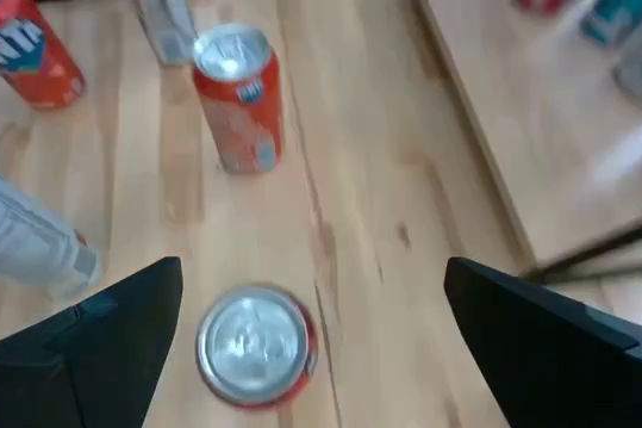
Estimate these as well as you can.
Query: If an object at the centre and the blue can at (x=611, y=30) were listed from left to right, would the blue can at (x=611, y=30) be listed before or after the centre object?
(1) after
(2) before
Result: 1
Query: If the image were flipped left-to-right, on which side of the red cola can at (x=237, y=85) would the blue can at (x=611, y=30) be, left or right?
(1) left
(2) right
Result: 1
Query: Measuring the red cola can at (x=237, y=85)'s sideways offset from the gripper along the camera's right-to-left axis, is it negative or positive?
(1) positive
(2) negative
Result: 1
